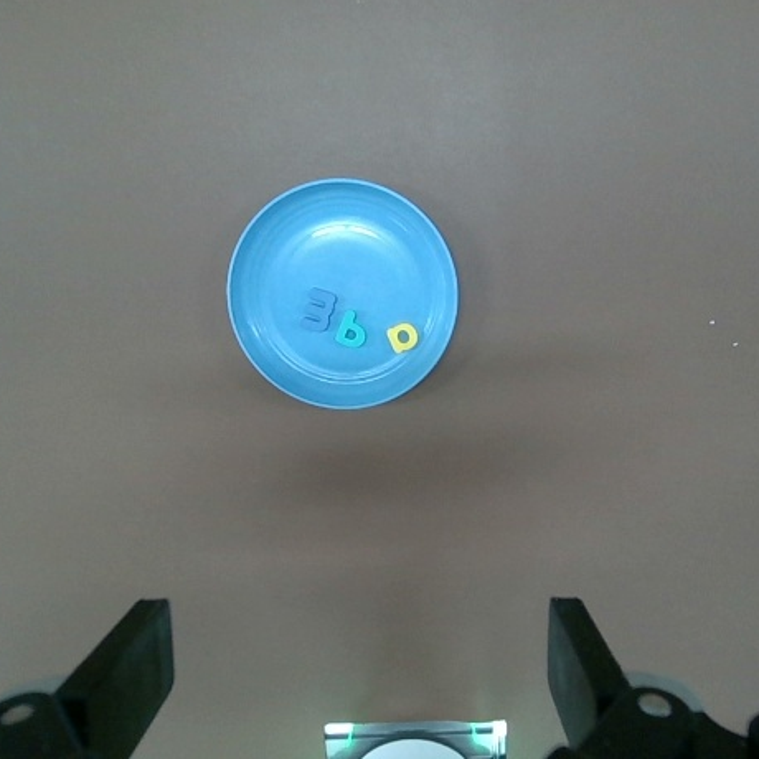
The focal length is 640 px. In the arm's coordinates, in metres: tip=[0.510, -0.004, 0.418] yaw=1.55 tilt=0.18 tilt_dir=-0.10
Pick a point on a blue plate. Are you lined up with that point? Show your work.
Blue plate: at (266, 248)
Where the gripper would land: (397, 314)
Offset right in the picture ~ -0.112 m
Offset up in the picture ~ 0.061 m
Picture right, in the arm's axes = (cos(yaw), sin(yaw)) = (cos(1.55), sin(1.55)) = (0.021, 1.000)
Picture up, in the arm's axes = (-sin(yaw), cos(yaw)) = (-1.000, 0.021)
Move = offset right * picture right + offset up * picture up = -0.112 * (0.021, 1.000) + 0.061 * (-1.000, 0.021) = (-0.063, -0.111) m
Target = tip + move = (0.510, -0.004) + (-0.063, -0.111) = (0.447, -0.115) m
Length of the move = sqrt((-0.063)**2 + (-0.111)**2) = 0.128 m
Lined up (within 0.02 m)? 0.128 >= 0.02, so no
